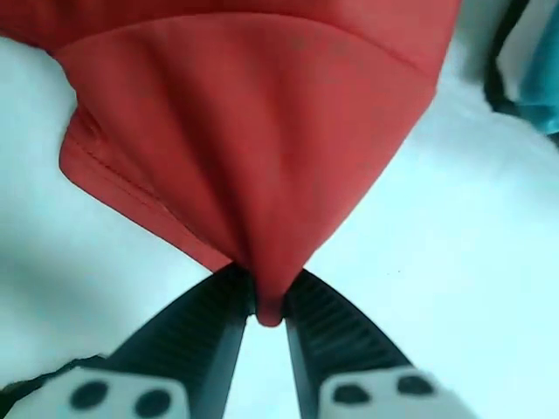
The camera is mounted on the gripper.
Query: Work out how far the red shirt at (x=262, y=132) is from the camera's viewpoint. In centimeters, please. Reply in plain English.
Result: The camera sees the red shirt at (x=262, y=132) at a depth of 12.7 centimeters.
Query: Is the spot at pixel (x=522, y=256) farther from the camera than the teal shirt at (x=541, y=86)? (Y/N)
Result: Y
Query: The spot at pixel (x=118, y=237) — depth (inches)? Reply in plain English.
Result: The estimated depth of the spot at pixel (x=118, y=237) from the camera is 7.4 inches.
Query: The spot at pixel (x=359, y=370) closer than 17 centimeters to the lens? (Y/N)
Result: Y
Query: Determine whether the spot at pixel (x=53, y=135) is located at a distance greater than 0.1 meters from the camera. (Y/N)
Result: Y
